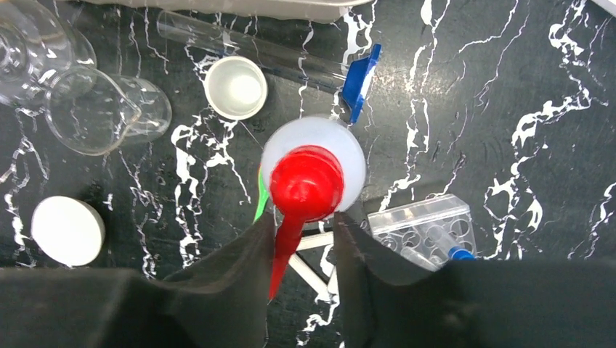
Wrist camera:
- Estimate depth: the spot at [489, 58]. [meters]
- It's 0.245m away.
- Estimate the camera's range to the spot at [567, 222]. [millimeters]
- Somewhere near 269mm.
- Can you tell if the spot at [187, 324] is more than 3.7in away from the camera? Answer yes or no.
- no
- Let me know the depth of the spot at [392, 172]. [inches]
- Roughly 10.6in.
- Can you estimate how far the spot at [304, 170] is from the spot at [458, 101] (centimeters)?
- Straight line: 18.2cm.
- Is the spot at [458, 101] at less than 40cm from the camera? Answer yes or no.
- yes
